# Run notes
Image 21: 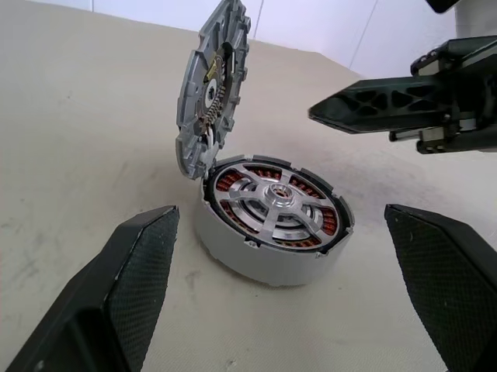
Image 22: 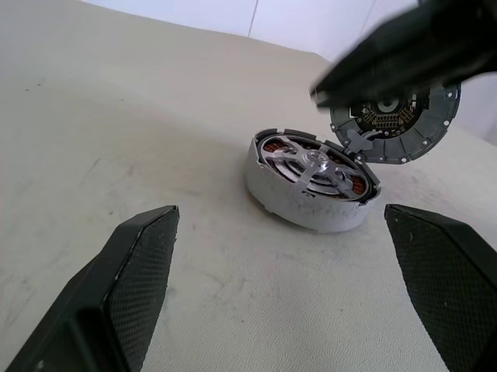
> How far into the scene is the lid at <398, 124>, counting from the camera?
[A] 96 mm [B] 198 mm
B
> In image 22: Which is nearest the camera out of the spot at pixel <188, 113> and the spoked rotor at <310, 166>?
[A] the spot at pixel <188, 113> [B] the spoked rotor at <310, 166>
B
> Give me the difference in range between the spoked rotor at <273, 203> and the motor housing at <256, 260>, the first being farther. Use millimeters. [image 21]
25 mm
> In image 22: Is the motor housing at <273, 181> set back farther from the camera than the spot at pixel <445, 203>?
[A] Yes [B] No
B
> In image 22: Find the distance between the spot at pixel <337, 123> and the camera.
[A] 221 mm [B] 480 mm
A
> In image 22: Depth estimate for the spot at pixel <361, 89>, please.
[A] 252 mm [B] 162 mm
B
